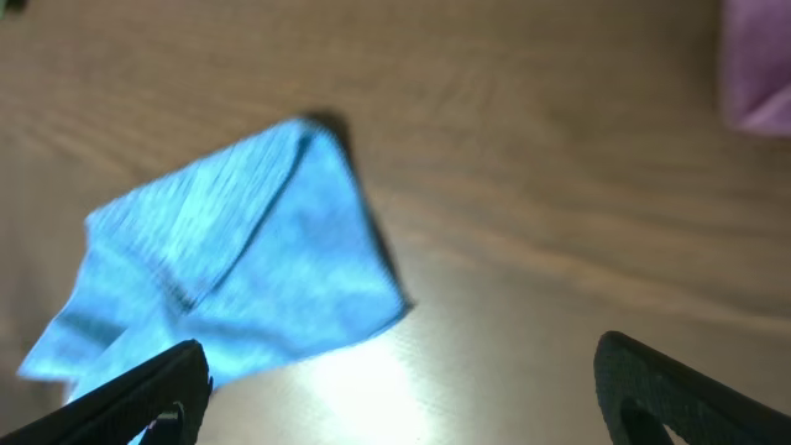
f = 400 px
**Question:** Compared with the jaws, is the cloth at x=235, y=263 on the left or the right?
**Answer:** left

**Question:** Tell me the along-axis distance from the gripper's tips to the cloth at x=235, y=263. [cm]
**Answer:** 16.1cm

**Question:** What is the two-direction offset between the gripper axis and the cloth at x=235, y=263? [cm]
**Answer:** left 10.7cm; down 6.7cm

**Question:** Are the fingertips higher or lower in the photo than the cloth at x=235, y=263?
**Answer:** lower

